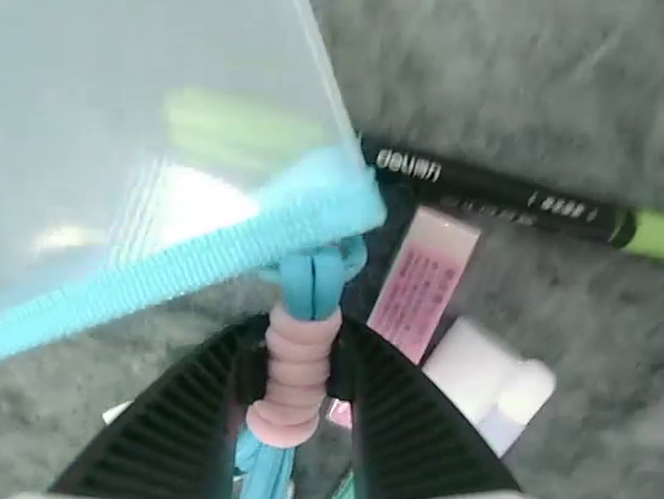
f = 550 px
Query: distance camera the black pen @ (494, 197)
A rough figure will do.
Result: 15 cm
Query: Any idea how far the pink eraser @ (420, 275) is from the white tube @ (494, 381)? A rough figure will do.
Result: 4 cm
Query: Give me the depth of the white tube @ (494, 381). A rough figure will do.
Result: 16 cm
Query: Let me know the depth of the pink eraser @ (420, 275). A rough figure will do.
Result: 15 cm
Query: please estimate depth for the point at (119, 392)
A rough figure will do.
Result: 17 cm
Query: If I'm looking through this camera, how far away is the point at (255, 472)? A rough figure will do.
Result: 14 cm
